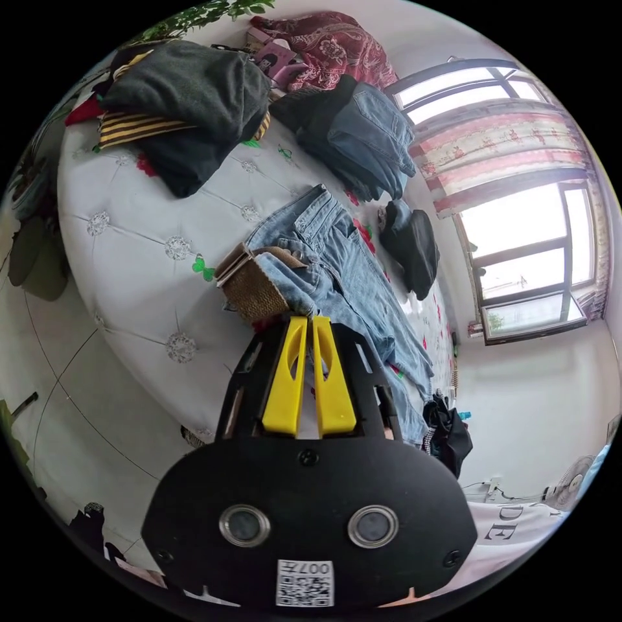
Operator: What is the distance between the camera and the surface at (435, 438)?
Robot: 31.5 in
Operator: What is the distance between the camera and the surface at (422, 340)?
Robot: 34.6 in
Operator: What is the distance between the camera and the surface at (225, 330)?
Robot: 8.9 in
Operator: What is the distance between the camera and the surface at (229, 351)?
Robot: 8.8 in
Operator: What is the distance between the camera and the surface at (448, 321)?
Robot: 74.8 in
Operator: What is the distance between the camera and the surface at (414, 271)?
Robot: 27.2 in
